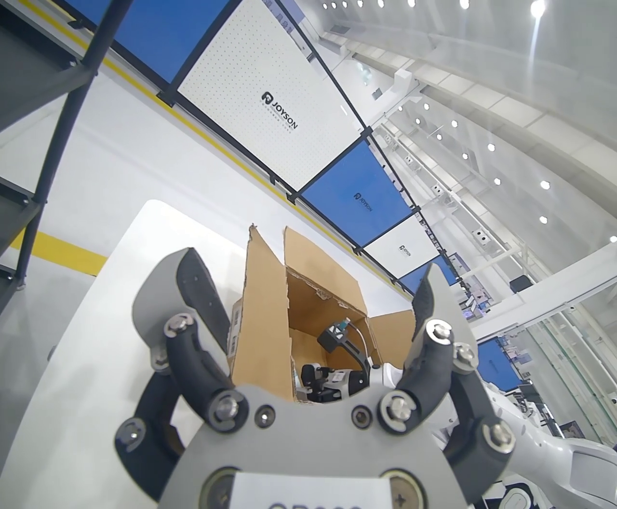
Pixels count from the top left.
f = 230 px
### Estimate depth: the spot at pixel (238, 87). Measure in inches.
about 74.6 inches

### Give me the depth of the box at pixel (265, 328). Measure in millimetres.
about 288 millimetres

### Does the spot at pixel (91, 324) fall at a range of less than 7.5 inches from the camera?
no

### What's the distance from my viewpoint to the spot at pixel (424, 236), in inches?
about 142.7 inches

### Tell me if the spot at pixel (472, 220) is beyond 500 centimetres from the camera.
yes

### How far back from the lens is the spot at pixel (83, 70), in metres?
about 0.317 metres

